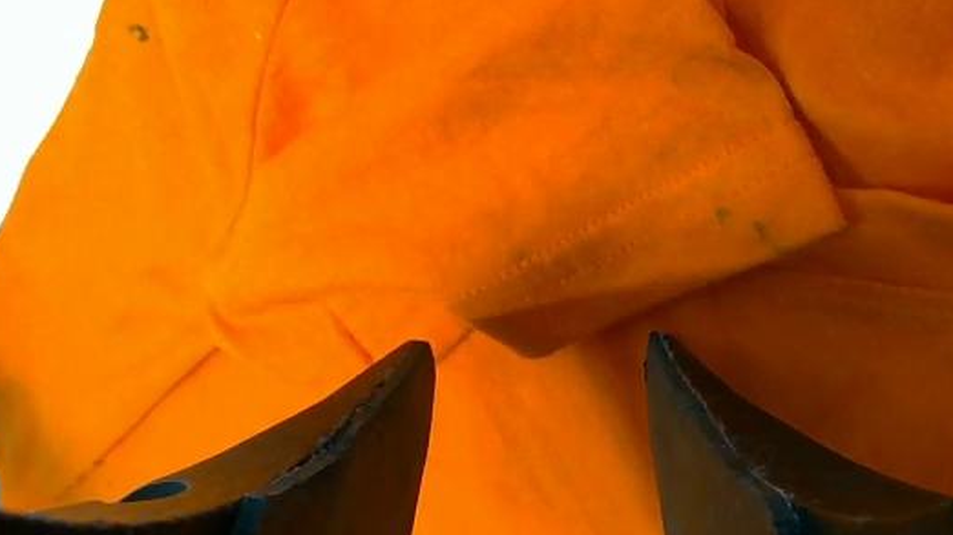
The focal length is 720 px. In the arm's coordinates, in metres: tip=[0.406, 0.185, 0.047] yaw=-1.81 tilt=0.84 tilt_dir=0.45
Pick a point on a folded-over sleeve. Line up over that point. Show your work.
Folded-over sleeve: at (579, 167)
Where the gripper would land: (566, 341)
Offset right in the picture ~ 0.008 m
Offset up in the picture ~ 0.039 m
Picture right, in the arm's axes = (cos(yaw), sin(yaw)) = (cos(-1.81), sin(-1.81)) = (-0.237, -0.972)
Picture up, in the arm's axes = (-sin(yaw), cos(yaw)) = (0.972, -0.237)
Move = offset right * picture right + offset up * picture up = 0.008 * (-0.237, -0.972) + 0.039 * (0.972, -0.237) = (0.036, -0.017) m
Goal = tip + move = (0.406, 0.185) + (0.036, -0.017) = (0.442, 0.168) m
Length of the move = sqrt(0.036**2 + (-0.017)**2) = 0.040 m
Already lined up (within 0.02 m)? 0.040 >= 0.02, so no
